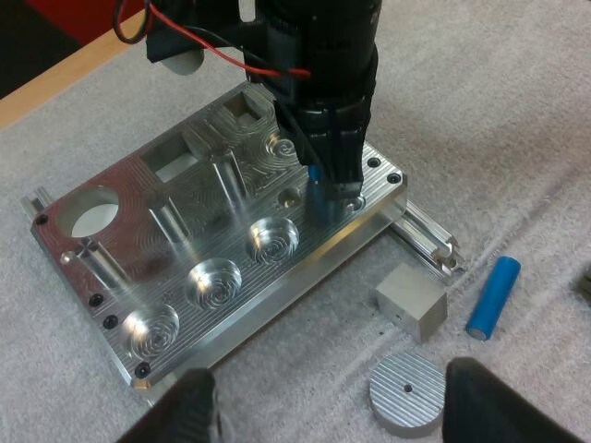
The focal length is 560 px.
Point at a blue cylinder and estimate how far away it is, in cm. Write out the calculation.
Pixel: (487, 311)
Edges: (475, 338), (511, 257)
Size in the image = sqrt((511 - 475)^2 + (338 - 257)^2) = 89 px
True size: about 6.8 cm
Distance = focal length * true size / size in the image = 560 * 6.8 / 89 = 42.8 cm
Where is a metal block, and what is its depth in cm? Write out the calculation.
Pixel: (413, 300)
Edges: (387, 277), (439, 324)
Size in the image = sqrt((439 - 387)^2 + (324 - 277)^2) = 70 px
True size: about 5.1 cm
Distance = focal length * true size / size in the image = 560 * 5.1 / 70 = 40.8 cm
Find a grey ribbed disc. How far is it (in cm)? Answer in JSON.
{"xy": [407, 385], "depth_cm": 36.8}
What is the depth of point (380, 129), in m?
0.527
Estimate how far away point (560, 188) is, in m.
0.466
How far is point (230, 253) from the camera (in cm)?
40.6
